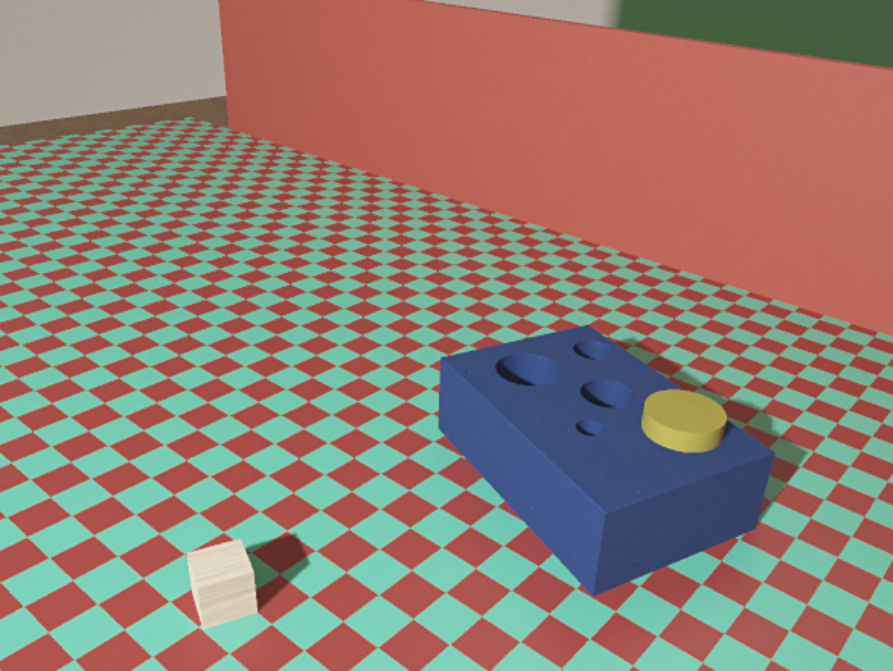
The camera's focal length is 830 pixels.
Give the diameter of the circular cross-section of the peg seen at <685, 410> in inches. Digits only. 2.1
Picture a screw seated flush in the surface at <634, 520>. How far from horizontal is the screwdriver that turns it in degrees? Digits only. 0
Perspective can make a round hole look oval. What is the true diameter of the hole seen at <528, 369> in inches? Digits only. 1.9
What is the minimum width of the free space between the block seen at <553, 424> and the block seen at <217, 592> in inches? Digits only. 7.1
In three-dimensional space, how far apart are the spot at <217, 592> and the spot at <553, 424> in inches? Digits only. 9.1
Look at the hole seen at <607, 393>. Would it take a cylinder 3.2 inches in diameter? no
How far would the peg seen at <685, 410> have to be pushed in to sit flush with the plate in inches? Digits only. 0.6
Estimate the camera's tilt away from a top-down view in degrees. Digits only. 63
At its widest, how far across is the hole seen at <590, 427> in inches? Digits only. 0.8
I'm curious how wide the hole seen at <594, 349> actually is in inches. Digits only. 1.3
